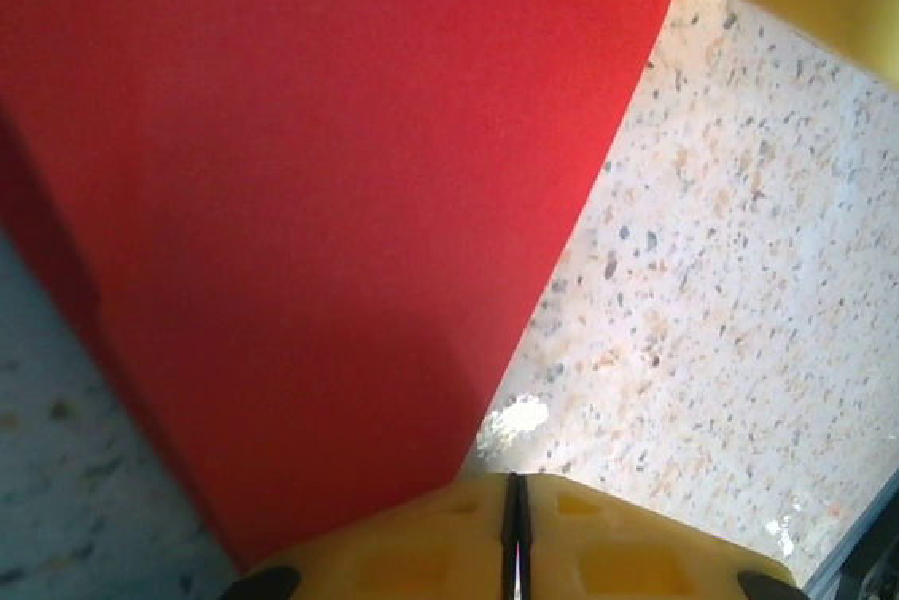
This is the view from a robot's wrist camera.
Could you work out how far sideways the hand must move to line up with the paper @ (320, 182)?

Left: 2.0 centimeters.

